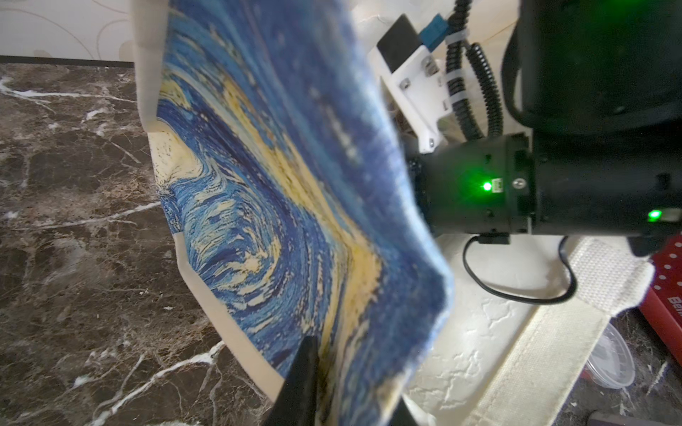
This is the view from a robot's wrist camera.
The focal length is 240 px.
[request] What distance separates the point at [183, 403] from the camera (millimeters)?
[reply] 201 mm
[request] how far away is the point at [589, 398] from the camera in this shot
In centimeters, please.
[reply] 30.6 cm
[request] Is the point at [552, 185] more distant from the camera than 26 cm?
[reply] No
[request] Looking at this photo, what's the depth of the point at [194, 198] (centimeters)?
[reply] 18.3 cm
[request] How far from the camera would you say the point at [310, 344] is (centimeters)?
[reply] 8.5 cm
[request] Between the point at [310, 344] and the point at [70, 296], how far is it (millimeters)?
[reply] 261 mm
